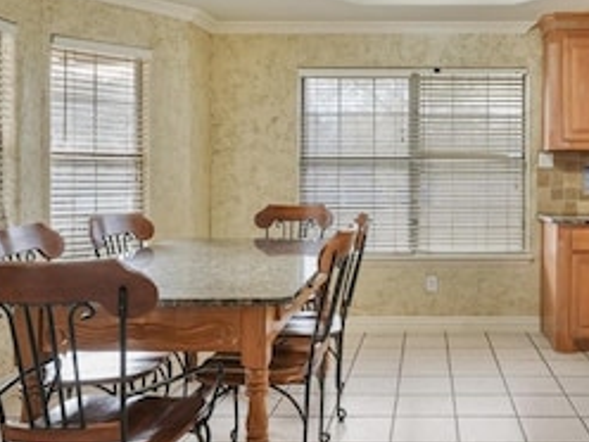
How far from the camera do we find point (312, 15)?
4.70 meters

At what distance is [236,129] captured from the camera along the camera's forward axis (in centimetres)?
510

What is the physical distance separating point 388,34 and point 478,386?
106 inches

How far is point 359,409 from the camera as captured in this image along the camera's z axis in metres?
3.34

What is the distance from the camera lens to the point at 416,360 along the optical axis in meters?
4.12

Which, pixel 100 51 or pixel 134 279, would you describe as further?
pixel 100 51

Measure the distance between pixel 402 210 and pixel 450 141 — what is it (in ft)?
2.13

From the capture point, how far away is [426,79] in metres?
4.80

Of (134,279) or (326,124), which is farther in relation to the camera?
(326,124)

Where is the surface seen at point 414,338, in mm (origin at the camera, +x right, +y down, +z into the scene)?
(901, 850, 4650)

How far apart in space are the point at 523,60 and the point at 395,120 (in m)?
1.09

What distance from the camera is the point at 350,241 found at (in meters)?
2.57

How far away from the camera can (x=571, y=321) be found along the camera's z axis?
4.06 m

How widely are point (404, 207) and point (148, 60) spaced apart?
2.08m

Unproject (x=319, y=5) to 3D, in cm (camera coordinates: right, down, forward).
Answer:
(20, -149, 445)

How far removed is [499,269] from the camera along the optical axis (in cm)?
473

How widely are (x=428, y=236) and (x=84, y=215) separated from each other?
2.36 metres

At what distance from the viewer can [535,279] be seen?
467cm

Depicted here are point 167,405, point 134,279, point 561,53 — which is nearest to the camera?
point 134,279

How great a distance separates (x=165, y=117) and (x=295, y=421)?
2390mm

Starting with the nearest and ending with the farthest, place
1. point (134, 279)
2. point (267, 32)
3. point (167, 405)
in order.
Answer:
point (134, 279), point (167, 405), point (267, 32)

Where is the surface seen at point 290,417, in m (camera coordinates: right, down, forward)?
(0.02, 0.97, 3.35)

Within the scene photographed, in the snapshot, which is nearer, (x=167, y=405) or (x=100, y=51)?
(x=167, y=405)
